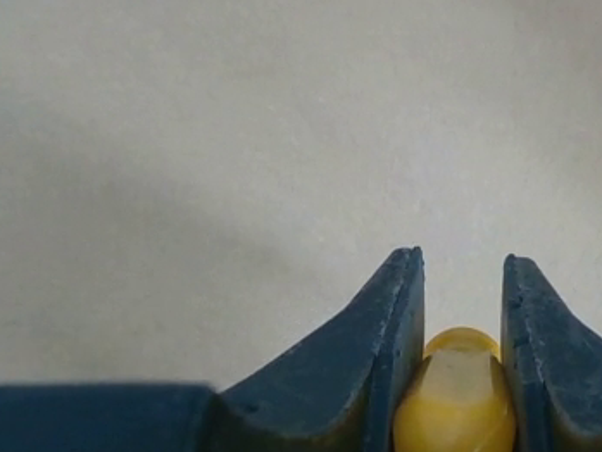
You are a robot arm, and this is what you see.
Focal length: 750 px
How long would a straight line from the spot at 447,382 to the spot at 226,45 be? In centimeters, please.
24.9 centimeters

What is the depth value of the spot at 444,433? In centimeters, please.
7.5 centimeters

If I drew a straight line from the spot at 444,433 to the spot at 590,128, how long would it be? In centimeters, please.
29.5 centimeters

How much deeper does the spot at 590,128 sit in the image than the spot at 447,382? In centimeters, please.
25.2 centimeters

